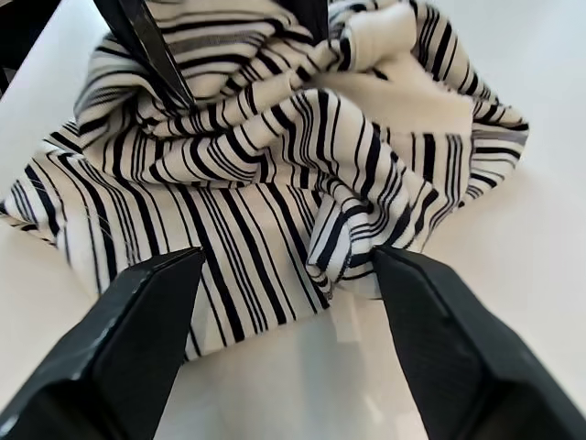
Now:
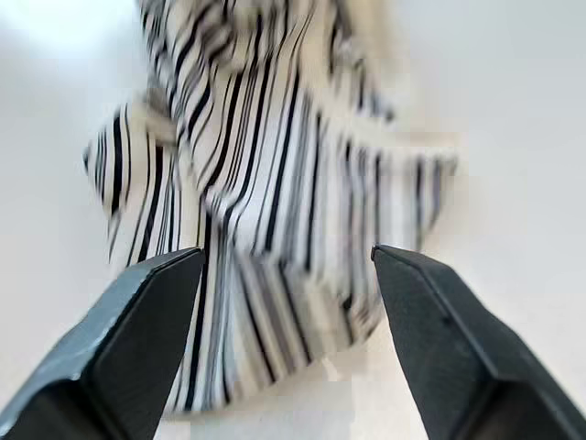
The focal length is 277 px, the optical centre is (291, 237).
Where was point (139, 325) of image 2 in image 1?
on the gripper
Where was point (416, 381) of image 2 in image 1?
on the gripper
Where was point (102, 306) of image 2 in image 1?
on the gripper
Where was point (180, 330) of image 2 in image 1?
on the gripper
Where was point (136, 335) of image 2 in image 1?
on the gripper
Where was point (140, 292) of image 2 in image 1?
on the gripper
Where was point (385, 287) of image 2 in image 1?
on the gripper
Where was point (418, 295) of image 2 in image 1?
on the gripper
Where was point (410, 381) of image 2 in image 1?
on the gripper
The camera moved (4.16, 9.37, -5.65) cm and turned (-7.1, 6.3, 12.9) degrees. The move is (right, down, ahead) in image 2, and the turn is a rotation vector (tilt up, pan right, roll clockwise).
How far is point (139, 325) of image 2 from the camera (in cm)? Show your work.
Same point in image 1: it moves with the camera, so can't triangulate
Depth ≈ 6.2 cm
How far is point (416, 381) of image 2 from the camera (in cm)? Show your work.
Same point in image 1: it moves with the camera, so can't triangulate
Depth ≈ 7.2 cm
